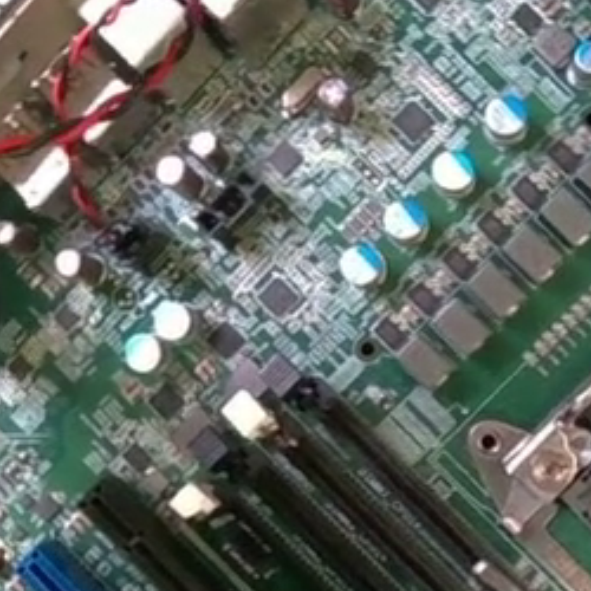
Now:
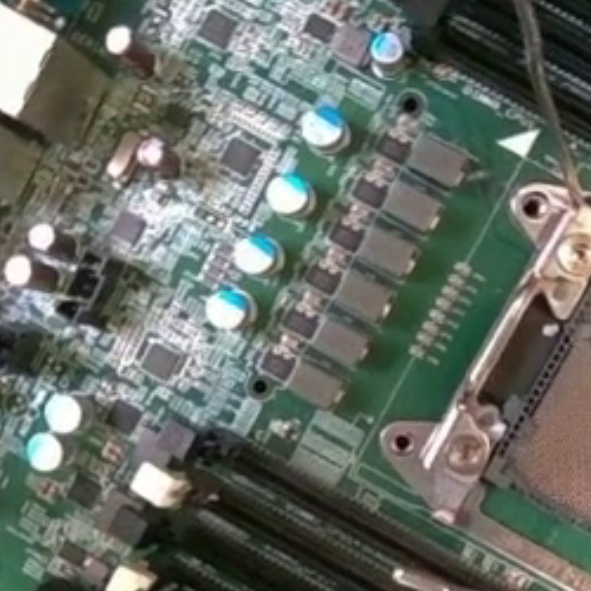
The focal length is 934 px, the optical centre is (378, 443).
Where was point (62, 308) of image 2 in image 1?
[200, 218]
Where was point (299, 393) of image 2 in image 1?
[405, 366]
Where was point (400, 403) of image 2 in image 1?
[499, 403]
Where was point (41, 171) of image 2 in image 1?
[215, 80]
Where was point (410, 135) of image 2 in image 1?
[584, 148]
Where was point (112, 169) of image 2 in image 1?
[285, 97]
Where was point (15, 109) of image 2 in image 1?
[222, 13]
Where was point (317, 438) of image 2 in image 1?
[409, 414]
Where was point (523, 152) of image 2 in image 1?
out of view
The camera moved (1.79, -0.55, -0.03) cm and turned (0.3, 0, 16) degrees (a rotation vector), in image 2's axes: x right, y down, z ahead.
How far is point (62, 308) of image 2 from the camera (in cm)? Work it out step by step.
In image 1: (200, 218)
Lens distortion: small
Corrected for the turn = (200, 218) rotated by (-0.3, 0, -16) degrees = (146, 281)
Parallax in x = 146 − 62 = 84 px
Pixels from centre = 146 − 378 = -232 px
Depth = (focal length × move right − pixels from centre × move ahead) / parallax = (934 × 1.79 − (-232) × (-0.03)) / 84 = (1671.86 − 6.96) / 84 = 1664.9 / 84 = 19.8 cm
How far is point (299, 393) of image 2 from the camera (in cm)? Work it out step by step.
In image 1: (405, 366)
Lens distortion: small
Corrected for the turn = (405, 366) rotated by (-0.3, 0, -16) degrees = (383, 366)
Parallax in x = 383 − 299 = 84 px
Pixels from centre = 383 − 378 = 5 px
Depth = (focal length × move right − pixels from centre × move ahead) / parallax = (934 × 1.79 − 5 × (-0.03)) / 84 = (1671.86 − (-0.15)) / 84 = 1672.01 / 84 = 19.9 cm
